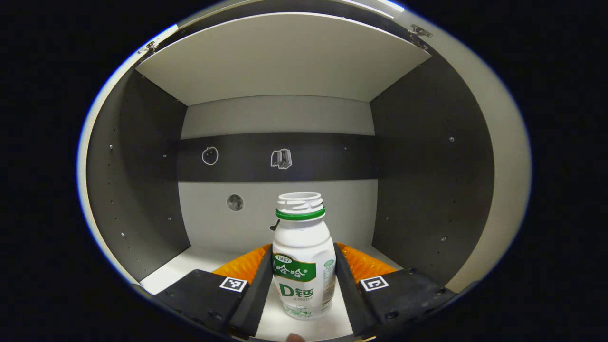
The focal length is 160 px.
far object the point at 365,133 vs the point at 237,242: point at 365,133
the point at 313,229 → the point at 185,122 length (cm): 38.2
nearer item, the point at 313,229 vs the point at 269,226: point at 313,229
the point at 390,223 camera depth (cm): 26.9
